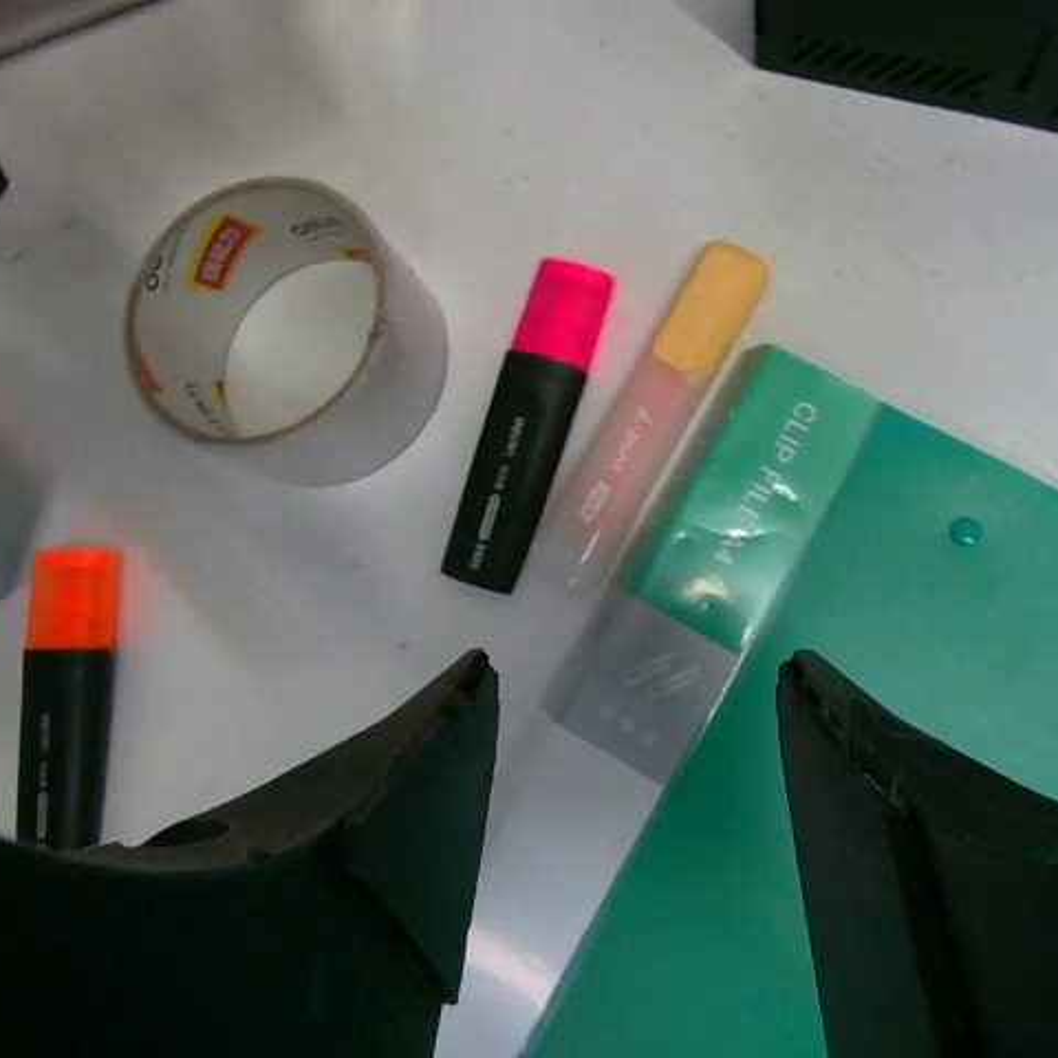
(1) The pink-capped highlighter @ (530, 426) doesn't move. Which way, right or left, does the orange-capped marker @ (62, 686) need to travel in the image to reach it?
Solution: right
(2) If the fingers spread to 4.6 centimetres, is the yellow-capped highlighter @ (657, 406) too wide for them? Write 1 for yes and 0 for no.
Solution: 0
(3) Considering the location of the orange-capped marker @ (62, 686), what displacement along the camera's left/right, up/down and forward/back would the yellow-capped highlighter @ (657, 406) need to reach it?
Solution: left 18.7 centimetres, down 8.6 centimetres, forward 0.9 centimetres
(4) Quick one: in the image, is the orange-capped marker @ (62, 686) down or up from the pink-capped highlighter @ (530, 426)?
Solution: down
